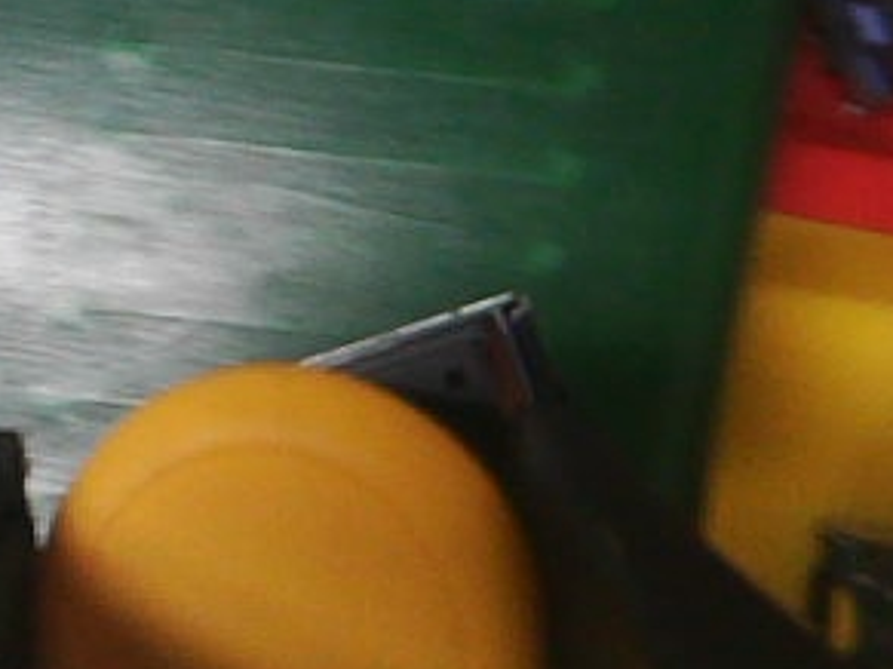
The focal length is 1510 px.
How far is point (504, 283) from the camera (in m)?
0.240
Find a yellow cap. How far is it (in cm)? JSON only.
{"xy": [289, 599], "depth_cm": 9.7}
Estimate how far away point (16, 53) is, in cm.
25.0
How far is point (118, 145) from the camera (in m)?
0.247
